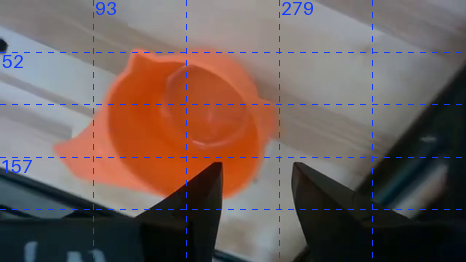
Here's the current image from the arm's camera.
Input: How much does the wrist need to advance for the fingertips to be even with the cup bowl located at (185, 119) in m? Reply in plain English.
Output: 0.058 m along the approach axis.
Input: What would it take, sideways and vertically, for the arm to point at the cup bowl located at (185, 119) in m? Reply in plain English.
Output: 0.045 m left and 0.008 m up.
